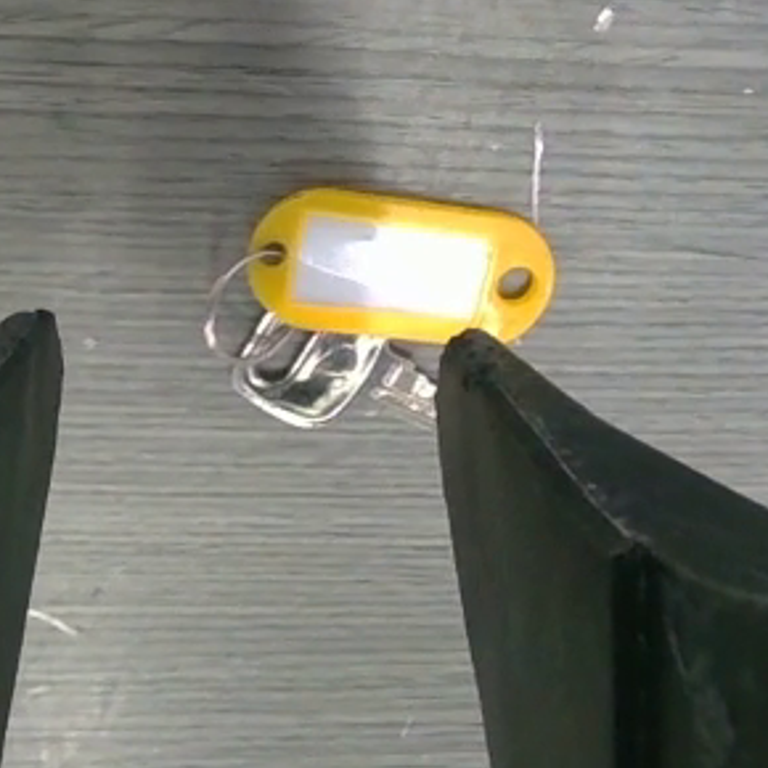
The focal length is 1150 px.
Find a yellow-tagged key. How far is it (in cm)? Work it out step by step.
Position in the image: (409, 268)
Edge pixels: (258, 251), (552, 288)
Apparent span = √((552 - 258)² + (288 - 251)²) = 296 px
True span ≈ 4.7 cm
Depth = focal length · true span / apparent span = 1150 · 4.7 / 296 = 18.3 cm
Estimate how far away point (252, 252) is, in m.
0.175
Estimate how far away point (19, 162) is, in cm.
16.7
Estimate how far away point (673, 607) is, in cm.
6.6
